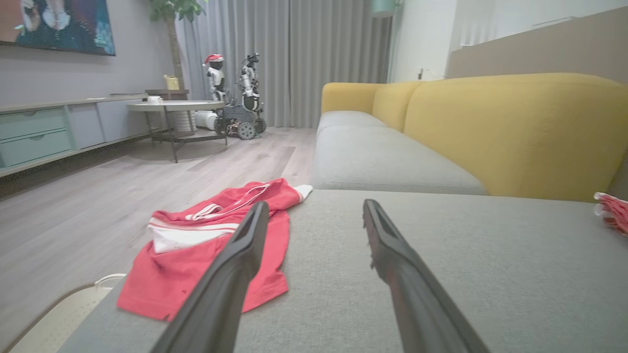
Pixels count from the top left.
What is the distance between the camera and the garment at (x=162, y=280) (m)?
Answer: Roughly 0.30 metres.
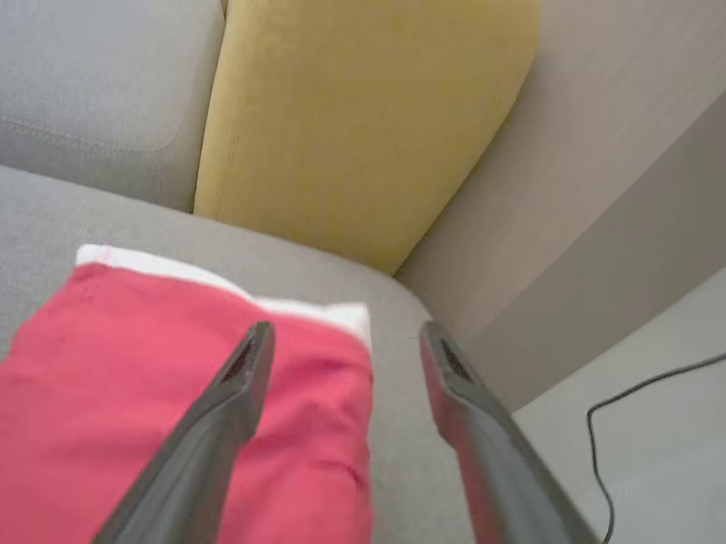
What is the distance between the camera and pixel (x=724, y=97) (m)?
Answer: Roughly 0.32 metres.
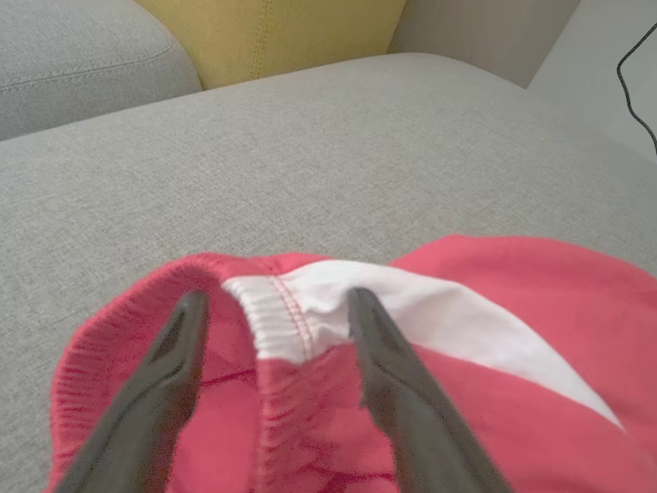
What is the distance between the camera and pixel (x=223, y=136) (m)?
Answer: Roughly 0.28 metres.
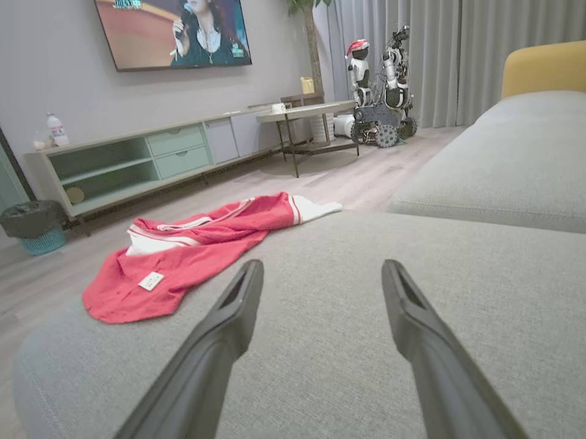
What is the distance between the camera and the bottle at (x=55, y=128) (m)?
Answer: Roughly 1.83 metres.
